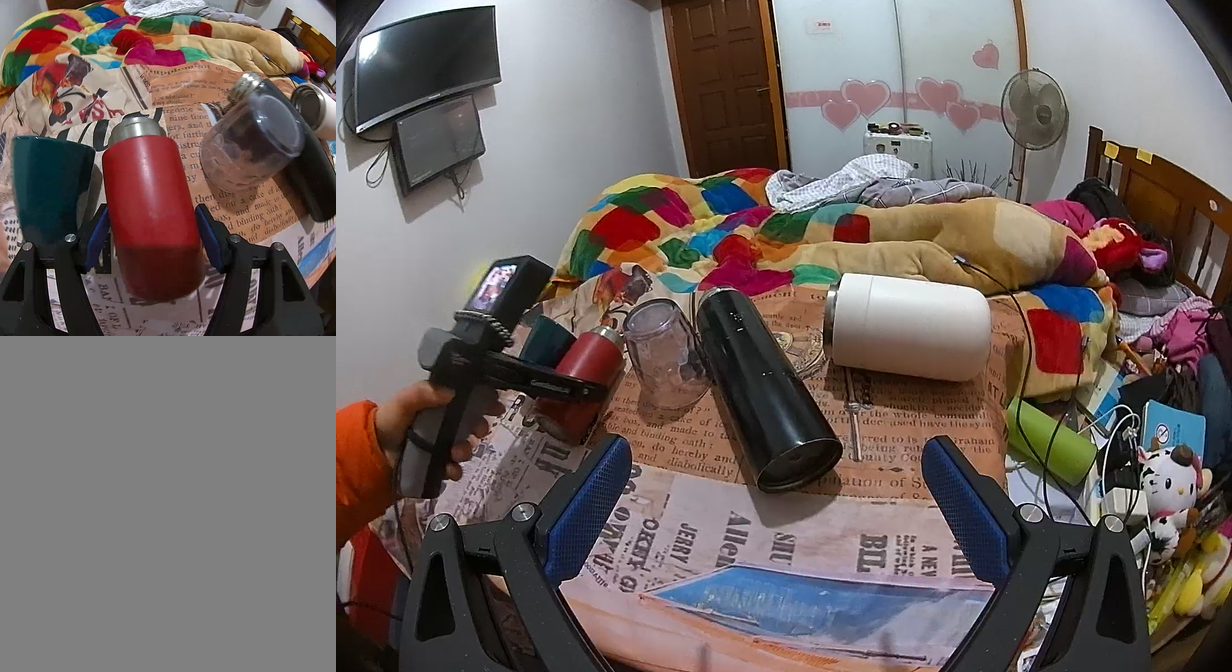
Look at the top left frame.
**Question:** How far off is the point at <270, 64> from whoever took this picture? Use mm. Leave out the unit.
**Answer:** 379

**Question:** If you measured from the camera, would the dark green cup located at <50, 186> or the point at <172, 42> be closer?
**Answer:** dark green cup located at <50, 186>

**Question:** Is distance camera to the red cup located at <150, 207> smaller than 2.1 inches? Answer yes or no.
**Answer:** No.

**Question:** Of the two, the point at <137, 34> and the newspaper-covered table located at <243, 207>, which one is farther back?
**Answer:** point at <137, 34>

